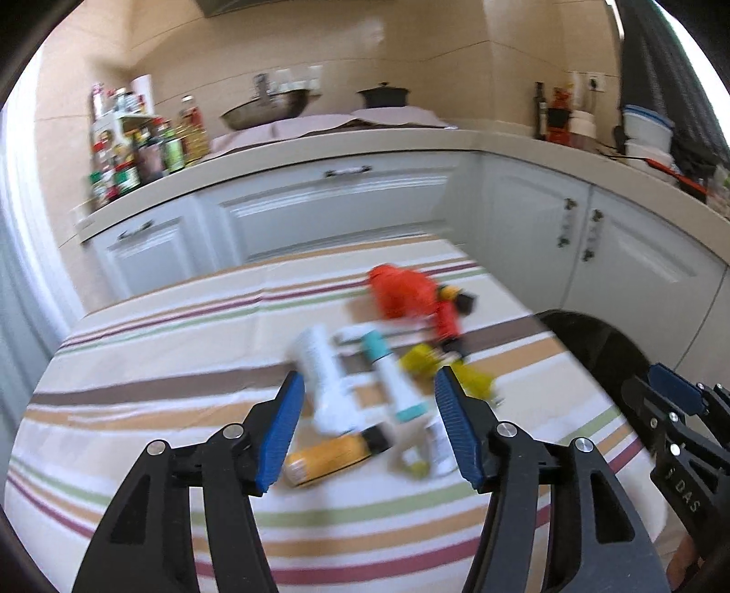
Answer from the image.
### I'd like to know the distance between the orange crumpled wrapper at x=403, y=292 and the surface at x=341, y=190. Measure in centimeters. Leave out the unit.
52.8

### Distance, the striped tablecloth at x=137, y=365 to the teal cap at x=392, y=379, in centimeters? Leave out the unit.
30.1

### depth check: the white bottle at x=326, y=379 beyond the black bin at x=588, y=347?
no

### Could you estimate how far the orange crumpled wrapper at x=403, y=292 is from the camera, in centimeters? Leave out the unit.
25.4

